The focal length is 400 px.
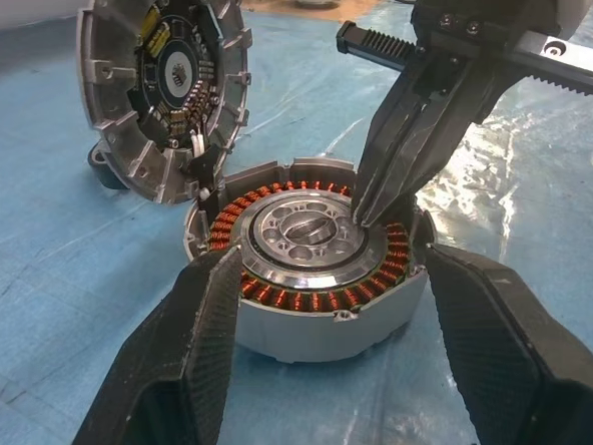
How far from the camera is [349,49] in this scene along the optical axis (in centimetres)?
19.2

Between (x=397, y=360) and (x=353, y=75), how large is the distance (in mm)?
295

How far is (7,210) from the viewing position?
20.1 cm

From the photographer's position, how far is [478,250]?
7.28 inches

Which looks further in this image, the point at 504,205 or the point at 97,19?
the point at 504,205

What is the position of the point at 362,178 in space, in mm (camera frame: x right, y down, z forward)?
(25, -17, 151)

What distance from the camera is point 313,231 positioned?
14.9cm

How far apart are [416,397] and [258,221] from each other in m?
0.082

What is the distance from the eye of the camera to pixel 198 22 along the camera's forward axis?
142 millimetres

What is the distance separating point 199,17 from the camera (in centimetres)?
14.2

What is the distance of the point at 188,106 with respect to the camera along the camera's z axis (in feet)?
0.487

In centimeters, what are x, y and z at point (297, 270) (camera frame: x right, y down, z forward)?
(0.0, 1.7, 13.6)

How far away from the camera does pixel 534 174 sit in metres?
0.238

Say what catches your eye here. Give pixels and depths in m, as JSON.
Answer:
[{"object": "round lid", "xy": [164, 80], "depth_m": 0.134}]

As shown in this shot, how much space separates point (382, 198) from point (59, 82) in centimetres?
33.6

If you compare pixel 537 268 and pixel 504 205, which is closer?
pixel 537 268

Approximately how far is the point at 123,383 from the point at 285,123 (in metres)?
0.248
